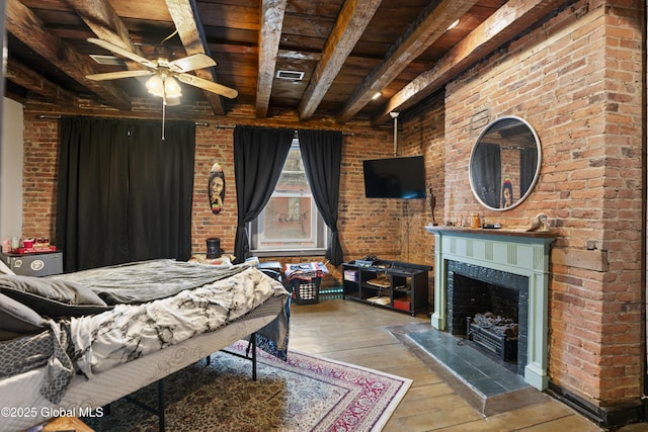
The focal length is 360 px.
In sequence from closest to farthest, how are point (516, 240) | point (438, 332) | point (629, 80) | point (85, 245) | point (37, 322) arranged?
point (37, 322)
point (629, 80)
point (516, 240)
point (438, 332)
point (85, 245)

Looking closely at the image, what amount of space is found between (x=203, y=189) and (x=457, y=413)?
12.9 feet

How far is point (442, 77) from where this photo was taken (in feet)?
11.8

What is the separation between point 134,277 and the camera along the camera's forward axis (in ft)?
8.90

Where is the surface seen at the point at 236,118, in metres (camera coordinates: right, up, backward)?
(-1.20, 1.33, -4.95)

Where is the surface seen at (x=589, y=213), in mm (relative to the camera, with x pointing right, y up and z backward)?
(1722, 13, -2336)

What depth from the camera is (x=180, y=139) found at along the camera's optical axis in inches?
187

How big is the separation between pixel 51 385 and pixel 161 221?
10.5ft

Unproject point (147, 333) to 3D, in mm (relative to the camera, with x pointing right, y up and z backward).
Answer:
(-952, -633, -1943)

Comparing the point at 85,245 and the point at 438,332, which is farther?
the point at 85,245

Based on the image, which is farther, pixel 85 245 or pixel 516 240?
pixel 85 245

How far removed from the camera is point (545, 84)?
2.66m

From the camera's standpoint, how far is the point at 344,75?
3.94 metres

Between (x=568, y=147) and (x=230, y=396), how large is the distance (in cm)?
290

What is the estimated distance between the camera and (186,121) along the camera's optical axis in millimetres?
4770

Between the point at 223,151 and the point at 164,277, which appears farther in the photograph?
the point at 223,151

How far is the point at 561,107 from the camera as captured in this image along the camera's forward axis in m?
2.54

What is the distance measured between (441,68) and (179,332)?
10.6 feet

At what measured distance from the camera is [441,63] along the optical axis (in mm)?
3500

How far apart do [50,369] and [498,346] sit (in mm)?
3096

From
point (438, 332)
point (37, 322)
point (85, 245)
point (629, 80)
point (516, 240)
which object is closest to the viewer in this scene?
point (37, 322)

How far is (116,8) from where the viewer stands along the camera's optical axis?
2705mm

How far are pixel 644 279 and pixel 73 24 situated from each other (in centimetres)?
457
